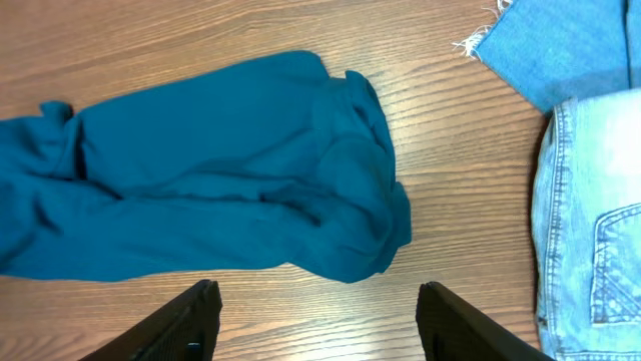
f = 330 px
- If we only count the gripper's forward direction, how far is the cloth located at (559,46) from the fingertips in millimetres? Answer in JSON.
- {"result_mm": 294}
- If we only count the gripper's forward direction, how far is the fabric located at (221,170) from the fingertips in millimetres? Answer in JSON.
- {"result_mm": 302}
- Do we move right or left to line up with the cloth located at (559,46)? Answer in JSON.
- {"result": "right"}
- in gripper frame, up/down to the cloth located at (559,46) in millimetres? Answer in JSON. Count down as positive.
- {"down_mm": -57}
